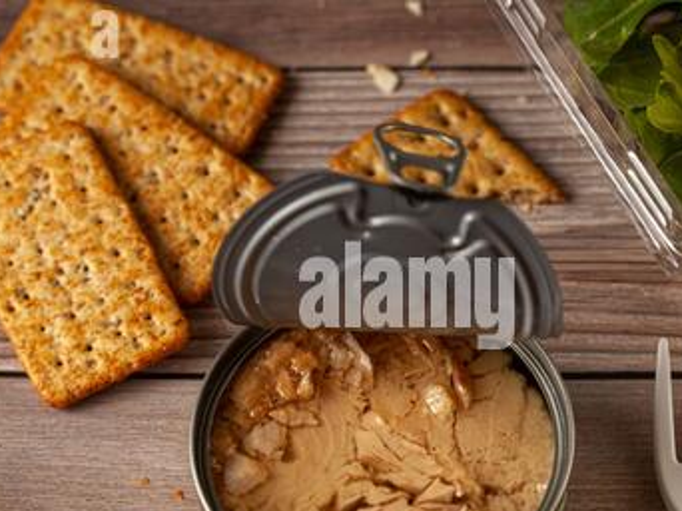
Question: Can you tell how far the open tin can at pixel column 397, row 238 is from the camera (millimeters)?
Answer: Roughly 436 mm.

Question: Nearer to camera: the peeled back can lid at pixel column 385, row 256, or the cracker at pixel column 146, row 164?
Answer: Looks like the peeled back can lid.

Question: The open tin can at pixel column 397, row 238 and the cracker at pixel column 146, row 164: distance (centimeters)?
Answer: About 14.6 cm apart.

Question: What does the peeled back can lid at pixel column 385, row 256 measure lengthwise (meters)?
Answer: 0.070 m.

